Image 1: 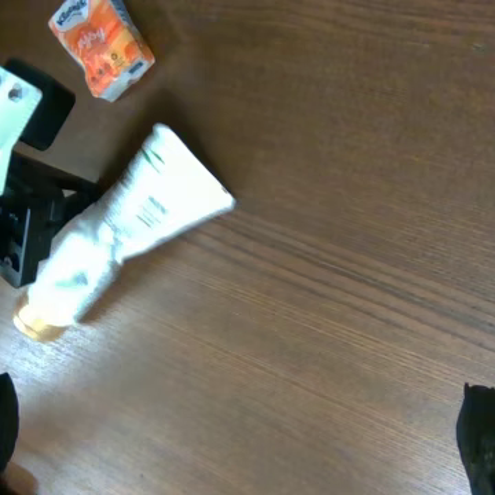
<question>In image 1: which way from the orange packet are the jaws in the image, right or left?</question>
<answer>right</answer>
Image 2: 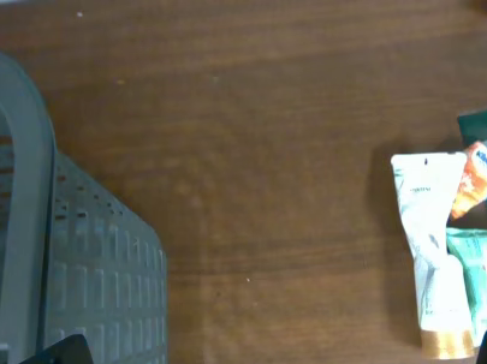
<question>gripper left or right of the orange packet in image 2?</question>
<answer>left</answer>
